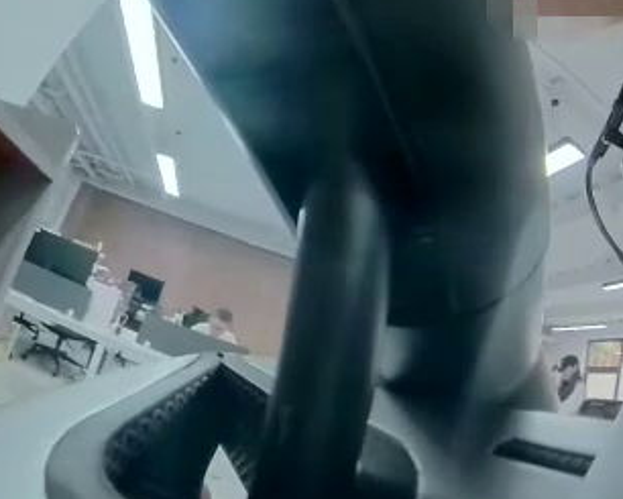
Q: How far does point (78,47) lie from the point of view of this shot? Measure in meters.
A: 1.78 metres
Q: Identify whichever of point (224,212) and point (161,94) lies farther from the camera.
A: point (224,212)
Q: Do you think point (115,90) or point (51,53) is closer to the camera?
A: point (51,53)
